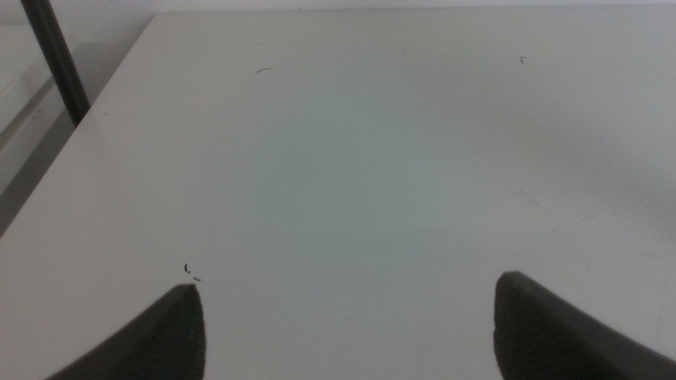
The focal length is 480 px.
> How far do I shift left or right to line up with the dark pole at (58,58)?
Left 23 centimetres.
